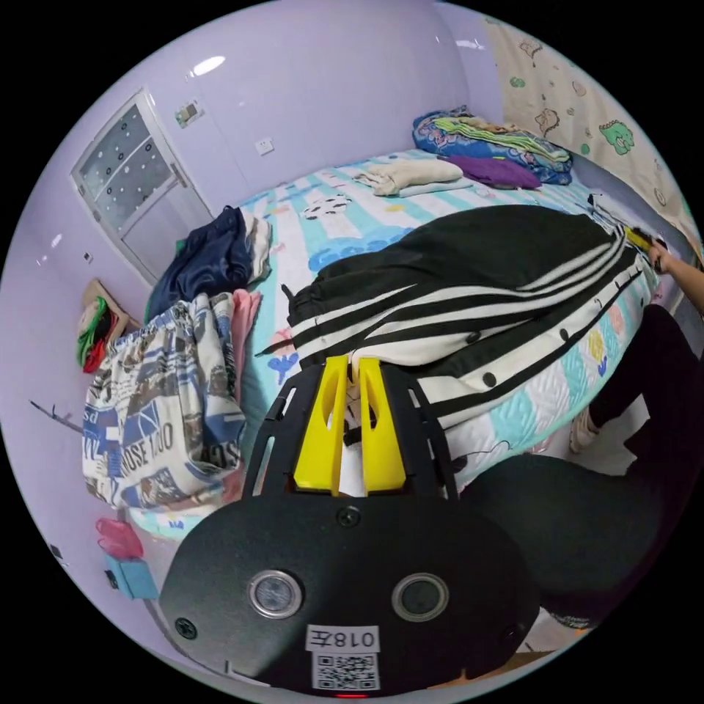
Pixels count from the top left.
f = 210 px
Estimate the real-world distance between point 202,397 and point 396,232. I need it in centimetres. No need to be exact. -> 53 centimeters
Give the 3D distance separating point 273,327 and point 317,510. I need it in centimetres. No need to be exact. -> 35 centimeters
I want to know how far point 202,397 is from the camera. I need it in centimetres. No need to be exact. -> 19 centimeters
